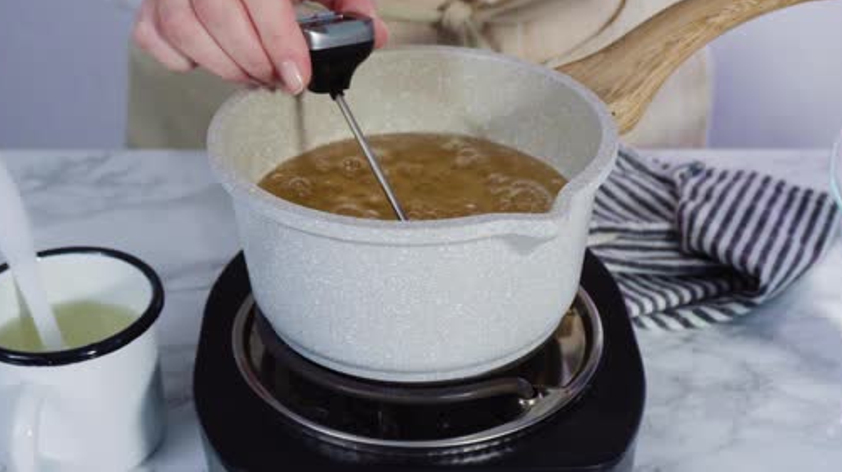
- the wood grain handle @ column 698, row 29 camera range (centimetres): 86.5
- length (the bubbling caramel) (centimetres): 14.0
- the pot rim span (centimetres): 15.1
